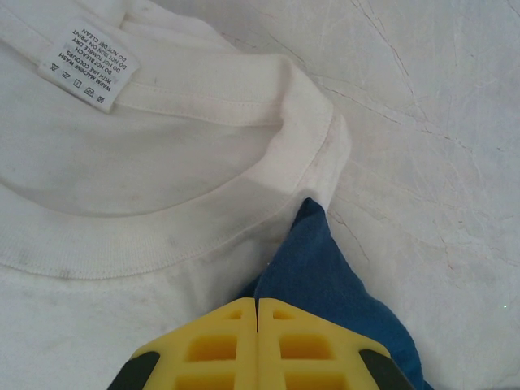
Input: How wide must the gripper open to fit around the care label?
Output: About 2.8 centimeters.
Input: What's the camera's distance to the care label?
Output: That's 11.5 centimeters.
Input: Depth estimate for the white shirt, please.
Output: The white shirt sits about 11.7 centimeters away.
